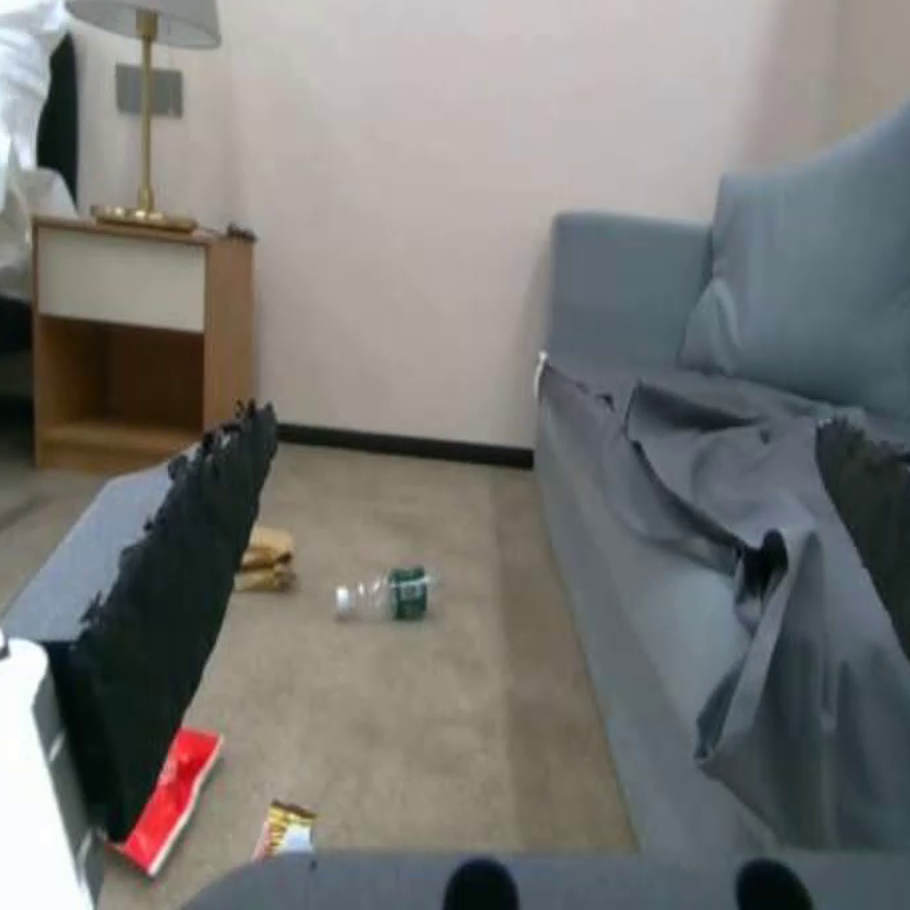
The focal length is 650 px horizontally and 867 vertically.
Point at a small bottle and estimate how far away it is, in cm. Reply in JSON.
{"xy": [396, 594], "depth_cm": 108.8}
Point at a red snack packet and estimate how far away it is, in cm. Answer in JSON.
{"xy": [196, 751], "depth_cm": 72.4}
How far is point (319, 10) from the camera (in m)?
1.75
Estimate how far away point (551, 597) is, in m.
1.24
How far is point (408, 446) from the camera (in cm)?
192.4
